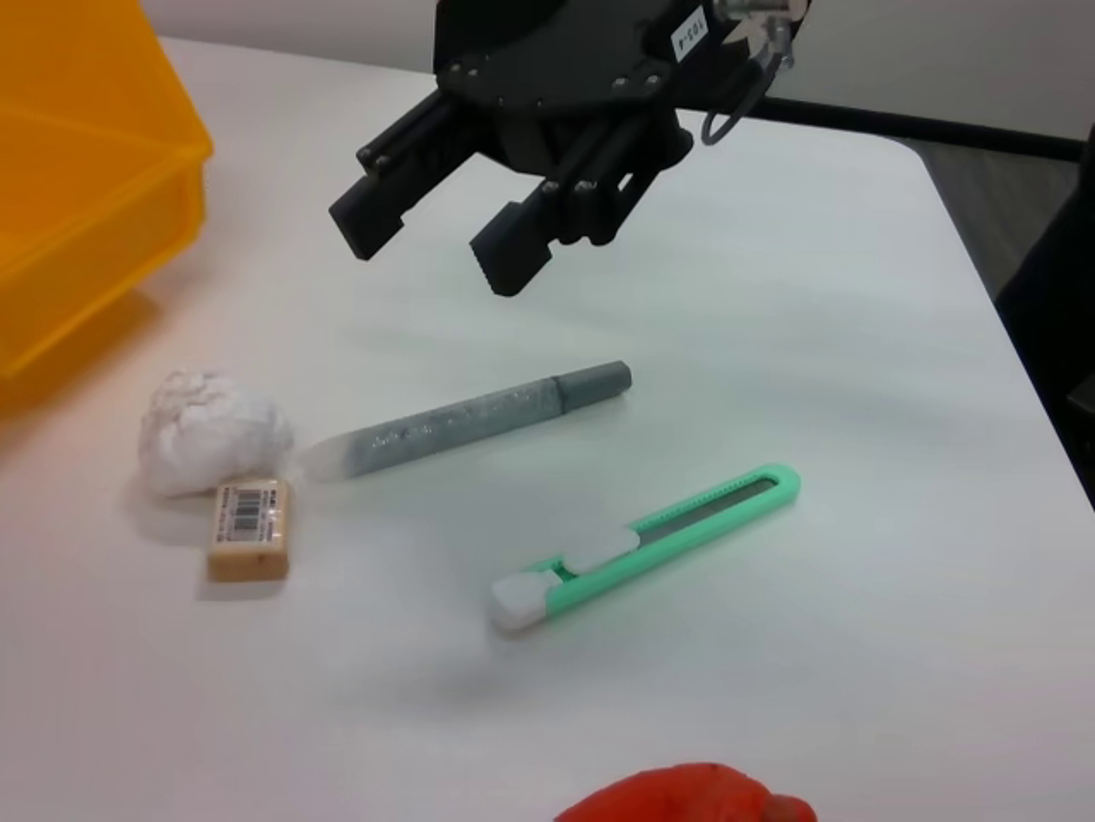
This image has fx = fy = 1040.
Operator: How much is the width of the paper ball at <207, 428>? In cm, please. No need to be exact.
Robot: 5
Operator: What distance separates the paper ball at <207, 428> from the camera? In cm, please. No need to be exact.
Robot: 32
